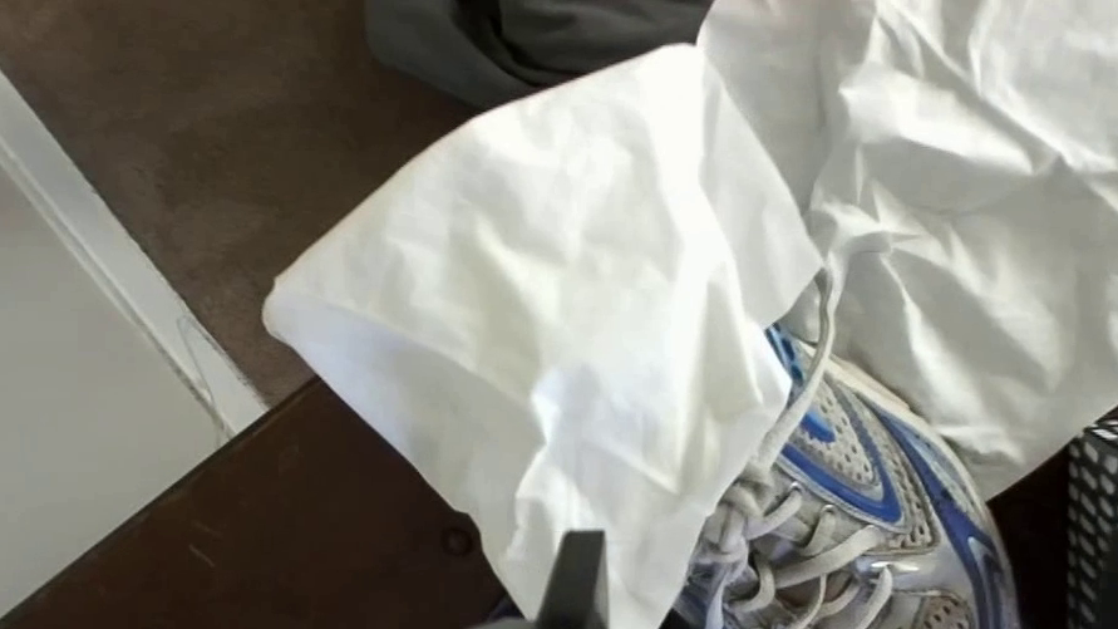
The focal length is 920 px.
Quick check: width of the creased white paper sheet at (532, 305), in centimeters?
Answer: 11.7 cm
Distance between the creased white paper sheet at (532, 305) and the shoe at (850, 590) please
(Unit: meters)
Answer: 0.143 m
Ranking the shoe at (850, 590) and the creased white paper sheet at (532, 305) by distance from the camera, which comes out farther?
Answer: the shoe
